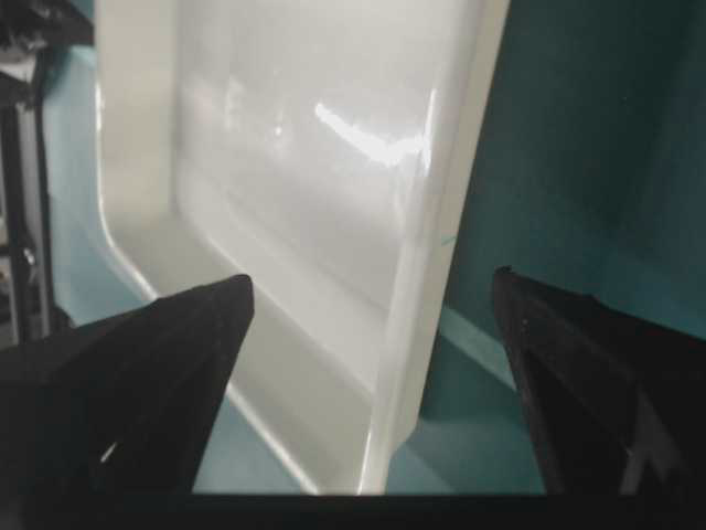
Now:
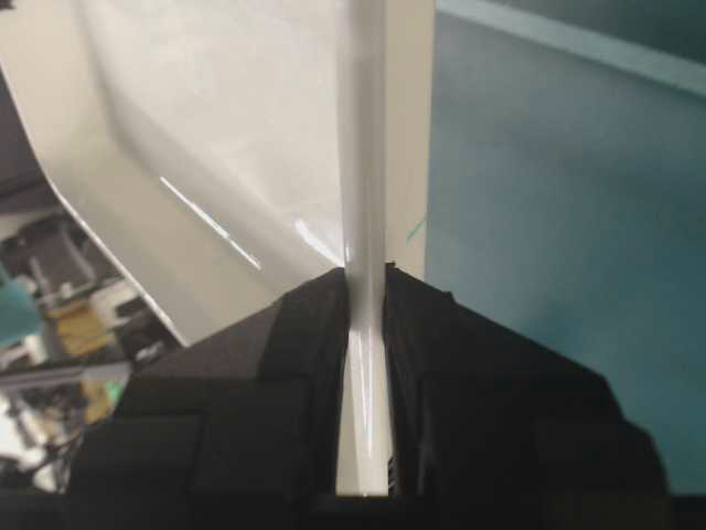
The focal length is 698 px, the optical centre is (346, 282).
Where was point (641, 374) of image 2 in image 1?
out of view
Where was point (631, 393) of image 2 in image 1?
out of view
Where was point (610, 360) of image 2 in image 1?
out of view
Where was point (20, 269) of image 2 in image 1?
out of view
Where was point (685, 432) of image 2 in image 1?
out of view
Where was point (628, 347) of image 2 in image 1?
out of view
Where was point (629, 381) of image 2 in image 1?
out of view
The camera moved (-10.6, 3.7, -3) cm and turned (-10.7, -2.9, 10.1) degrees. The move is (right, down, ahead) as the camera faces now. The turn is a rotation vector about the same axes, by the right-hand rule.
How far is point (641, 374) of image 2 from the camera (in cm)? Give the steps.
Same point in image 1: out of view, so can't triangulate
Depth ≈ 37.1 cm
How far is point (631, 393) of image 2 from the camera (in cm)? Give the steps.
Same point in image 1: out of view, so can't triangulate
Depth ≈ 38.3 cm
